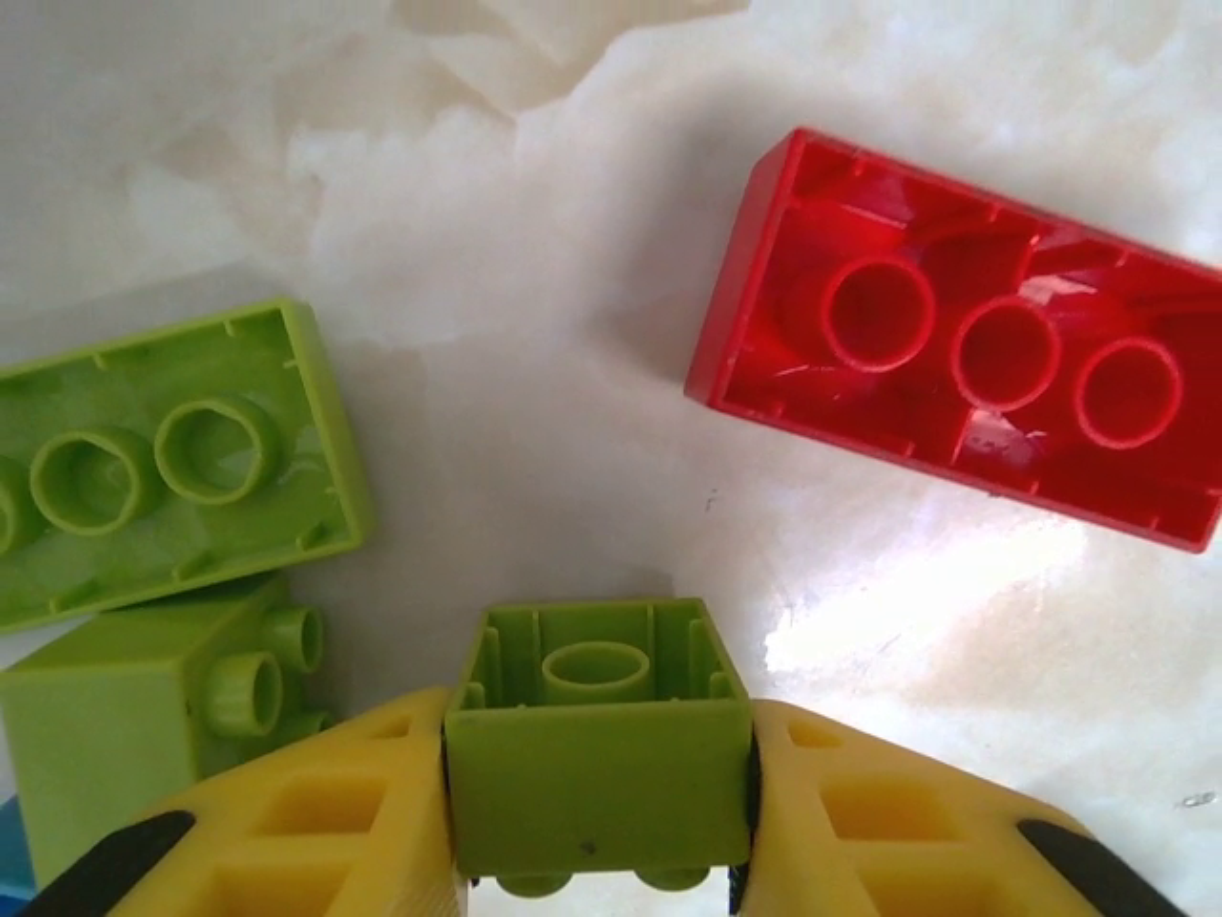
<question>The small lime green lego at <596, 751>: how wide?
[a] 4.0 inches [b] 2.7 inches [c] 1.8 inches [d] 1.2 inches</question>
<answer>[d]</answer>
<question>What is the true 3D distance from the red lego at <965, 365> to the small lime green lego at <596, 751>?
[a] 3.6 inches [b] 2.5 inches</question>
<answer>[b]</answer>
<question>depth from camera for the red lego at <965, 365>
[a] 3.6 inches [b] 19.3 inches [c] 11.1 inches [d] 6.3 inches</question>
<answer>[a]</answer>
